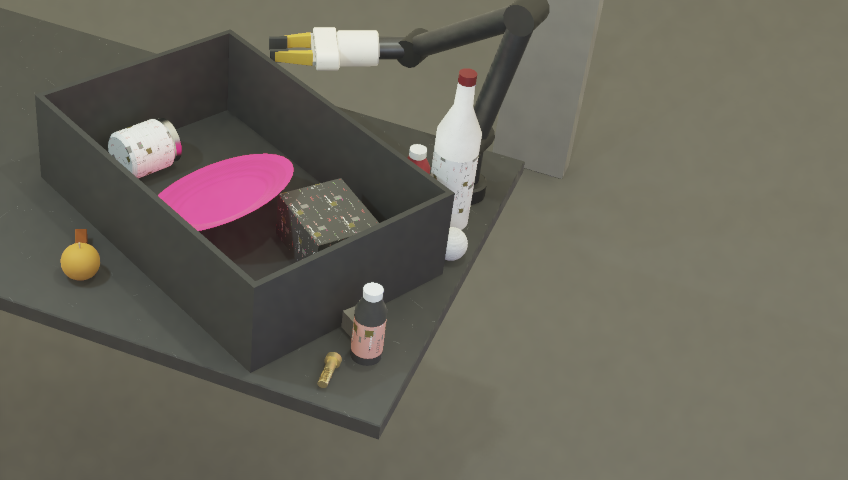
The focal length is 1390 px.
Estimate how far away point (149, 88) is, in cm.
246.9
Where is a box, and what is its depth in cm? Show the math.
Position in the image: (320, 217)
Edges: (276, 233), (356, 196)
Span in pixels = √((356 - 276)² + (233 - 196)²) = 88 px
True span ≈ 14.9 cm
Depth = focal length × true span / span in pixels = 1390 × 14.9 / 88 = 235.4 cm
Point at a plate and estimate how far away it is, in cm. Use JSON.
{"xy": [228, 189], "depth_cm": 238.7}
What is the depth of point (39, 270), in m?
2.229
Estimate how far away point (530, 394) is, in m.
3.191
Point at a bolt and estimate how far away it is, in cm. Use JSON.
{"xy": [329, 368], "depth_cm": 209.8}
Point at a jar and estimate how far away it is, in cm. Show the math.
Position in the image: (146, 146)
Edges: (136, 125), (154, 171)
Span in pixels = √((154 - 136)² + (171 - 125)²) = 49 px
True span ≈ 8.6 cm
Depth = focal length × true span / span in pixels = 1390 × 8.6 / 49 = 244.0 cm
